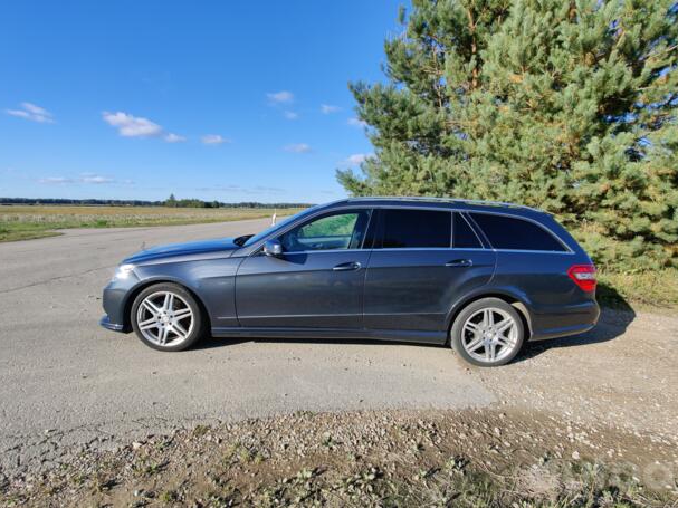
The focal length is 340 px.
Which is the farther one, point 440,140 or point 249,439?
point 440,140

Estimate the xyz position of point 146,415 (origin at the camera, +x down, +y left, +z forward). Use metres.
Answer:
(1.18, 1.40, 2.48)

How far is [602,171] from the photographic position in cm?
584

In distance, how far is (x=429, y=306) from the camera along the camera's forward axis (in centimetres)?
349

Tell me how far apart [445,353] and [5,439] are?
12.1 feet

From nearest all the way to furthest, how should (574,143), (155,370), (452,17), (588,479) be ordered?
1. (588,479)
2. (155,370)
3. (574,143)
4. (452,17)

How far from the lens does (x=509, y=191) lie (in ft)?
22.7

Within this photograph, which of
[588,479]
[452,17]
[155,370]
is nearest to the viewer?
[588,479]

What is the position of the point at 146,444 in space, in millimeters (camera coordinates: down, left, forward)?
(1225, 1232, 2180)

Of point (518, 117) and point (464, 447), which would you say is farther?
point (518, 117)

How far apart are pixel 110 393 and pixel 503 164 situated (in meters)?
7.51

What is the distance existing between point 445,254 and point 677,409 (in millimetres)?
2194

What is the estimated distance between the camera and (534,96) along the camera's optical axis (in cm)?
649

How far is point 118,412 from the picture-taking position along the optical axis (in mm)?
2512

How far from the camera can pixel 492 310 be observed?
3.52m

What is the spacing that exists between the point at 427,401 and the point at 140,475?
205cm

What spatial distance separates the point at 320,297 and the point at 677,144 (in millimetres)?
6360

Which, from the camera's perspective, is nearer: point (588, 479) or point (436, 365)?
point (588, 479)

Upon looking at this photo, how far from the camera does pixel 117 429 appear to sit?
7.64 feet

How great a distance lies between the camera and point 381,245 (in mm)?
3543

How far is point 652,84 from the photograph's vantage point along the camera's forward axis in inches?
239

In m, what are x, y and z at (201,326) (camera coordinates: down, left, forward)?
(0.76, 1.44, 3.57)

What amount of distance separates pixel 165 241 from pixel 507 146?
13.0 meters
